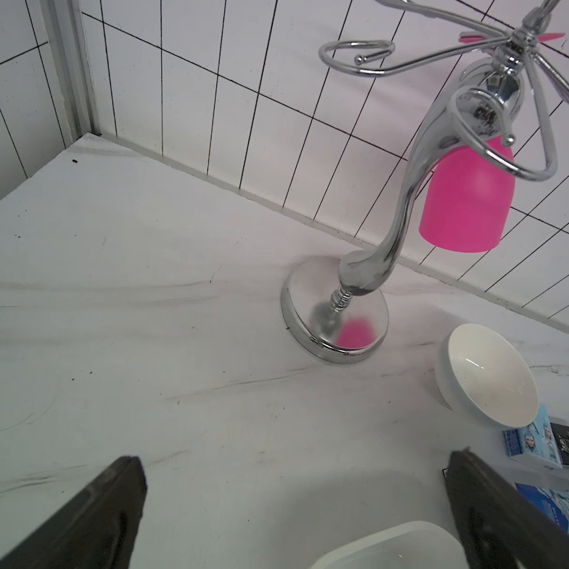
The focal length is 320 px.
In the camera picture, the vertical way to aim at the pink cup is up.
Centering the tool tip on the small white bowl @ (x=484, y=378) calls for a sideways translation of 258 mm to the right.
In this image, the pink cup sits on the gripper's right.
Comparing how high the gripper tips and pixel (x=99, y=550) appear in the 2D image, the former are higher.
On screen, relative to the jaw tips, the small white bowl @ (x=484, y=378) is higher.
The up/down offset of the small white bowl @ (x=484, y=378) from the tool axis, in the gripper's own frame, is 197 mm down.
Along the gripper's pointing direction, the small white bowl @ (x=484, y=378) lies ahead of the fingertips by 255 mm.
